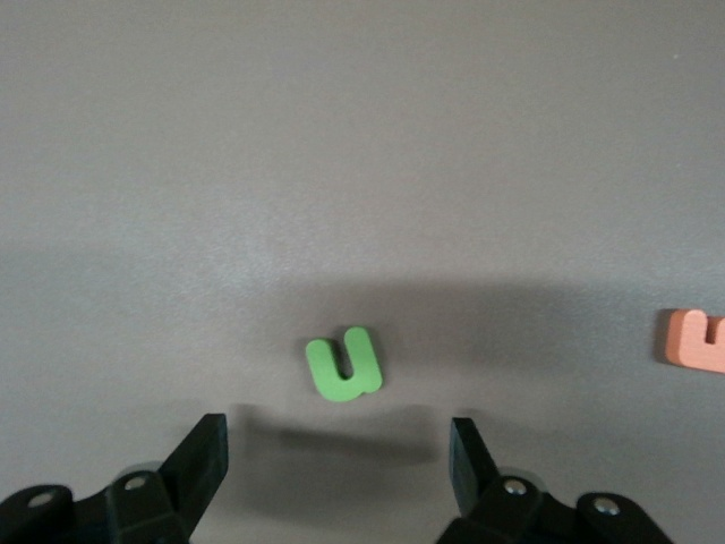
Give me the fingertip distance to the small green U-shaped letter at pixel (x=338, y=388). 2.4 centimeters
